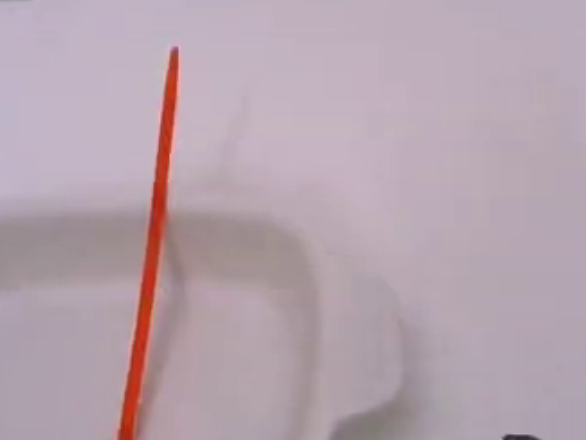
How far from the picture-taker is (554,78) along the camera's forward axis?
0.402 metres

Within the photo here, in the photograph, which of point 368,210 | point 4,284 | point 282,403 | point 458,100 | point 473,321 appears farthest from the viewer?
point 458,100

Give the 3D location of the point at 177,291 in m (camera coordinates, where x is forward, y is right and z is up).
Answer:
(0.316, -0.050, -0.031)

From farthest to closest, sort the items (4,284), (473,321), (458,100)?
(458,100) > (4,284) > (473,321)

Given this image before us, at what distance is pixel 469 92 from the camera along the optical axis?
0.399m

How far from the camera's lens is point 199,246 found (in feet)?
1.016

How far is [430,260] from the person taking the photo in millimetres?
321

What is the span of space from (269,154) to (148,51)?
127 mm

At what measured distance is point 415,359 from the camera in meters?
0.286

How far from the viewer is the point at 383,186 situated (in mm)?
354

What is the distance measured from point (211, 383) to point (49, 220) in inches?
3.90

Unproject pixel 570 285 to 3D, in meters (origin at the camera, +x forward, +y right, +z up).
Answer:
(0.304, 0.123, -0.029)

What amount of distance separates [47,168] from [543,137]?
0.263 meters

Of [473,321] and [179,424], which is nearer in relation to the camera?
[179,424]

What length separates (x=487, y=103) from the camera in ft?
1.284

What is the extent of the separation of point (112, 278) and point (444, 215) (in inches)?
6.14

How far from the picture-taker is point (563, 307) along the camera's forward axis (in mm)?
297

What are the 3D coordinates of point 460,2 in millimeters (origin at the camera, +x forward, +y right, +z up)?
(462, 112, 145)

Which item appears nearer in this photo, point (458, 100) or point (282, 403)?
point (282, 403)

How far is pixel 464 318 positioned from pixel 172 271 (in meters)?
0.129

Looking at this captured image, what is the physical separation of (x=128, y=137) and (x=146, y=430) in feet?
0.580

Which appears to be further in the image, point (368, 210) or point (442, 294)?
point (368, 210)

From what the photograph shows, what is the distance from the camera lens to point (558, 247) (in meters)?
0.319
